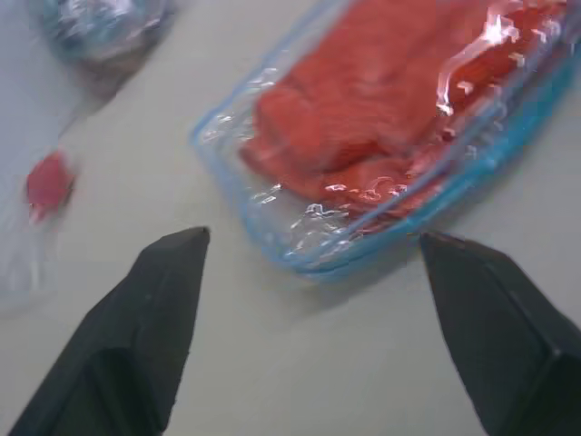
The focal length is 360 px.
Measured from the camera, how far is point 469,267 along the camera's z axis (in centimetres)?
7.5

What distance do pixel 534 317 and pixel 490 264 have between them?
0.013 metres

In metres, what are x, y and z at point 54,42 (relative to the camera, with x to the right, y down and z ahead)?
(-0.378, -0.283, 0.564)

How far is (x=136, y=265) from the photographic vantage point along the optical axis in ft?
0.234

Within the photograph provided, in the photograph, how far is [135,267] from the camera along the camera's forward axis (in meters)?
0.071

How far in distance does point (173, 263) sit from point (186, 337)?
0.063ft

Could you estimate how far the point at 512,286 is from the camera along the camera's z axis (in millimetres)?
66

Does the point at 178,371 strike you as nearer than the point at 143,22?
Yes

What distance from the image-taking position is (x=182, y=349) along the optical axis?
0.251 ft

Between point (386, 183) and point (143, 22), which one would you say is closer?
point (386, 183)

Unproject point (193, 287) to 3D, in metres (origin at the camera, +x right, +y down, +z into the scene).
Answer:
(-0.023, 0.016, 0.086)

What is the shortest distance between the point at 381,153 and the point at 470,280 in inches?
5.84

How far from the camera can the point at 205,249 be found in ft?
0.334

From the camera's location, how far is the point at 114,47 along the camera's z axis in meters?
0.584

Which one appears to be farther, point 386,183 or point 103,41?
point 103,41

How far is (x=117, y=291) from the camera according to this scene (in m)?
0.066

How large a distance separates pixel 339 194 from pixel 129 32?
1.744ft
